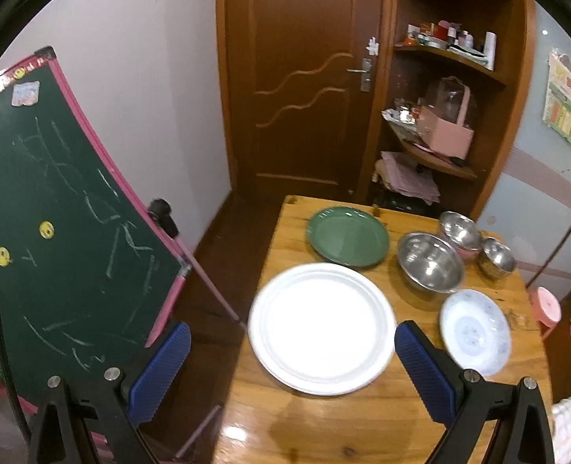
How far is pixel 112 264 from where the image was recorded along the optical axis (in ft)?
1.320

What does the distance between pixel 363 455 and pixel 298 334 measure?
0.702ft

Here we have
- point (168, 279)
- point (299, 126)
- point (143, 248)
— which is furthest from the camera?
point (299, 126)

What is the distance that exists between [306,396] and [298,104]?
1353 mm

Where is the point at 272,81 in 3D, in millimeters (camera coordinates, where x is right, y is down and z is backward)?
(-77, -839, -1175)

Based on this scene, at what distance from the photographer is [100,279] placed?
0.370 m

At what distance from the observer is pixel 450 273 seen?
40.2cm

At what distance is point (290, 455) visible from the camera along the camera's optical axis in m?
0.216

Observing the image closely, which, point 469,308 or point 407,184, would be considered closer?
point 469,308

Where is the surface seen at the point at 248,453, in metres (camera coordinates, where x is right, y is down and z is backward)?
(-0.050, 0.284, -0.216)

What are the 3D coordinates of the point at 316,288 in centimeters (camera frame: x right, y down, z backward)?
(5.3, 9.7, -41.2)

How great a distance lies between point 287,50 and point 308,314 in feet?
4.217

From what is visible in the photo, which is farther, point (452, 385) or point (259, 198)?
point (259, 198)

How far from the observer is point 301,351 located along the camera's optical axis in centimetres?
33.1

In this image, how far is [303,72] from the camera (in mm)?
1115

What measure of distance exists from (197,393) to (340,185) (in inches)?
56.15

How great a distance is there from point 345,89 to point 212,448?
1.774 meters

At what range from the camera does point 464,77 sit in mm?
693

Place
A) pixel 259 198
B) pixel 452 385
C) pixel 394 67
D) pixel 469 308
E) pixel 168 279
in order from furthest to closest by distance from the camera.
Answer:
pixel 259 198 > pixel 394 67 > pixel 168 279 > pixel 469 308 > pixel 452 385

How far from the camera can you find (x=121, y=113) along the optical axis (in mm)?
590

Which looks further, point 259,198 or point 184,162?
point 259,198

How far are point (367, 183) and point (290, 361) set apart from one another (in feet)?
4.476

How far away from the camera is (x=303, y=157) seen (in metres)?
1.475
